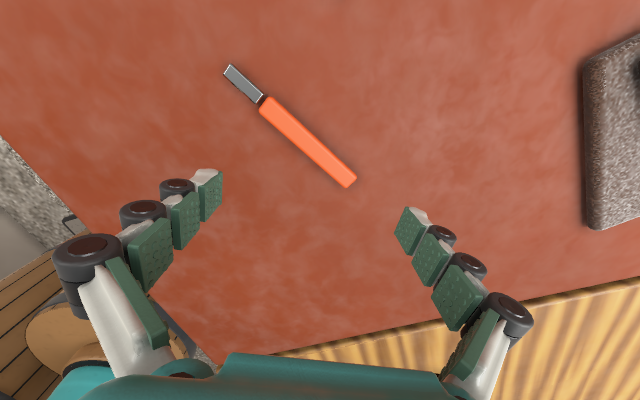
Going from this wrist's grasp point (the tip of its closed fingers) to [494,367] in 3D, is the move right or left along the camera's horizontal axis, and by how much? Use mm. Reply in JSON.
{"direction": "right", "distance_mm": 56}

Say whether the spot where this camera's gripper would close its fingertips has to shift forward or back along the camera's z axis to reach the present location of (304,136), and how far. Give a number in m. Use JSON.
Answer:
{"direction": "forward", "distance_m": 0.151}

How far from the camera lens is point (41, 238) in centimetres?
128.5

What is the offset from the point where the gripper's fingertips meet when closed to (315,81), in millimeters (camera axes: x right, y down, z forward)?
(-2, -149, 135)

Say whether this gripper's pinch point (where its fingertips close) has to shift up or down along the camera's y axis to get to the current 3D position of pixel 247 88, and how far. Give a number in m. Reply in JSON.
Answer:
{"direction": "up", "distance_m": 0.138}

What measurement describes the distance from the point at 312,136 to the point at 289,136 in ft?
0.098

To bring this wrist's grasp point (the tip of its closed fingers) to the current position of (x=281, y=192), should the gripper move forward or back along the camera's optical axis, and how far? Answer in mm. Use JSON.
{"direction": "forward", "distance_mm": 202}

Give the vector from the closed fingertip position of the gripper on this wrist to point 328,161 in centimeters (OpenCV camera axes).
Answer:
(1.5, -5.6, 16.7)

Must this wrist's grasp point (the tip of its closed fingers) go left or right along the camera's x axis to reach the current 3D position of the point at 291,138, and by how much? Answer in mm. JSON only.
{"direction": "left", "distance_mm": 34}

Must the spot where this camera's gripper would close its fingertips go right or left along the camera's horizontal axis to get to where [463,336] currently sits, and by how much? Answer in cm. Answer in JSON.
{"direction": "right", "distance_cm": 5.9}

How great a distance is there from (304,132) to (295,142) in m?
0.018

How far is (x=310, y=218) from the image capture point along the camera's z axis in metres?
0.374

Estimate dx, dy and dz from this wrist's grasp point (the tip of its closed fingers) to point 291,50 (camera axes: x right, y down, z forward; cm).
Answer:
(-3.0, -17.8, 11.9)

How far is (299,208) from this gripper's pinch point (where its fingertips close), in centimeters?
21.8

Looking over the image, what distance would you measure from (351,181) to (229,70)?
20.6 centimetres

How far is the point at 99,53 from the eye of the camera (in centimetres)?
26.6

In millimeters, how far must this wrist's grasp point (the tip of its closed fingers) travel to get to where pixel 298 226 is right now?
237

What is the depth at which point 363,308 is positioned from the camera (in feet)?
1.560

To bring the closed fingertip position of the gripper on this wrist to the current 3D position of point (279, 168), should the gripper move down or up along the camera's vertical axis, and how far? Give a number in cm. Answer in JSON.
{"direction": "up", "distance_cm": 4.9}

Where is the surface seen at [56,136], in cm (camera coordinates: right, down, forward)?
(-35.2, -8.5, 30.7)
